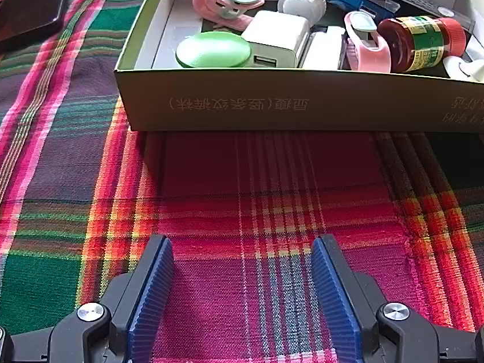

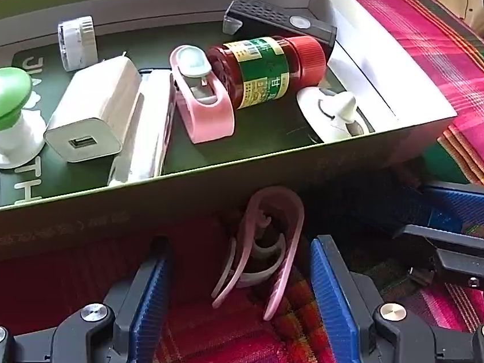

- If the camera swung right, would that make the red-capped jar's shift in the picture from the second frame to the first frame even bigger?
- no
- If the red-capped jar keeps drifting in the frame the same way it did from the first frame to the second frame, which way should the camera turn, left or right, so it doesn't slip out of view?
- left
